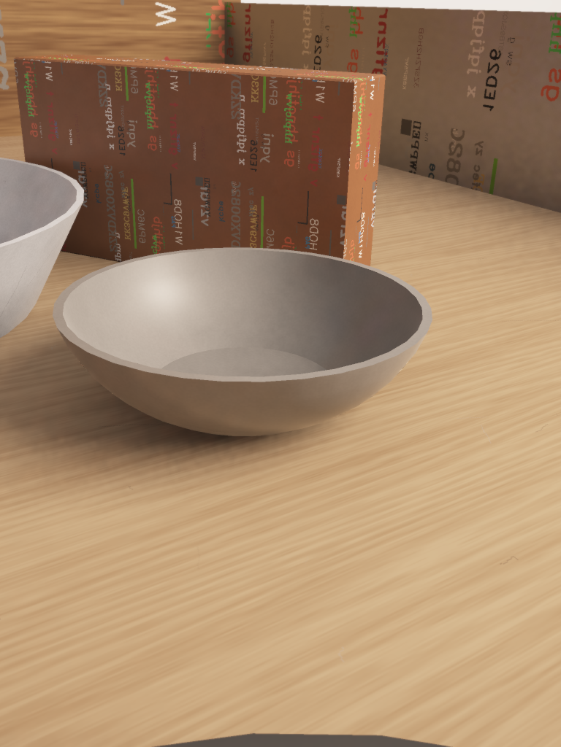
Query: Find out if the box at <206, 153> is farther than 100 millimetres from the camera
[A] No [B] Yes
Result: [B] Yes
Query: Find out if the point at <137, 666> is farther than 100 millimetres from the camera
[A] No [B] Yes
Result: [B] Yes
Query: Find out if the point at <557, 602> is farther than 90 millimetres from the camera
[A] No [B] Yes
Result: [B] Yes
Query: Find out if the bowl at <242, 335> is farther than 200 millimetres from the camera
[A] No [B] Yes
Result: [B] Yes
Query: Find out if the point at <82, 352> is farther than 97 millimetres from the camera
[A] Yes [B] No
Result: [A] Yes
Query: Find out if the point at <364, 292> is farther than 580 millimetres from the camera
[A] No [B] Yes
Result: [A] No
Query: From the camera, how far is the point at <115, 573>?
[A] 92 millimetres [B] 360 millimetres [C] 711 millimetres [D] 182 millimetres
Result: [D] 182 millimetres
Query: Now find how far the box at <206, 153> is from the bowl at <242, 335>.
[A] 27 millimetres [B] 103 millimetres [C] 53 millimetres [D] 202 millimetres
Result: [B] 103 millimetres
